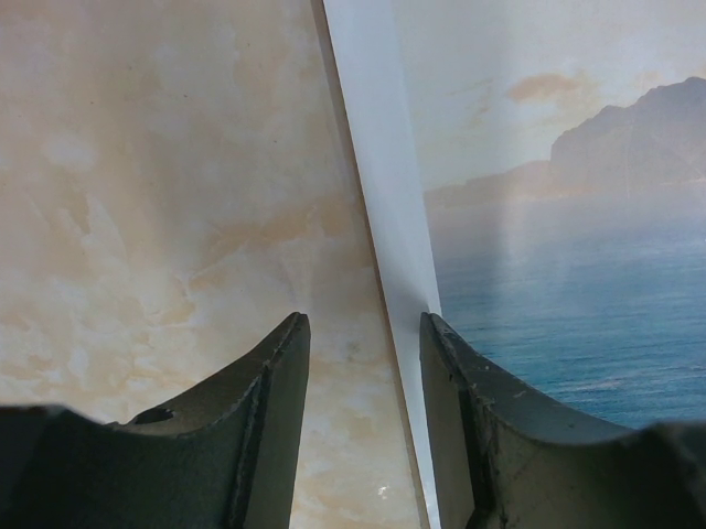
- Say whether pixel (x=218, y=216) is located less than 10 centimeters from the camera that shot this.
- No.
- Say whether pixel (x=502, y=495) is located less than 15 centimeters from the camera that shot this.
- Yes.
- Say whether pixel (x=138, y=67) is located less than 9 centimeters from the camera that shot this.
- No.
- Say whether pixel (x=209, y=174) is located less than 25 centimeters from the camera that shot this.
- Yes.
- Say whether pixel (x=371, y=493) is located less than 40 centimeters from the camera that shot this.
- Yes.
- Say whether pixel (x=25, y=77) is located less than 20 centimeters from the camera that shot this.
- Yes.
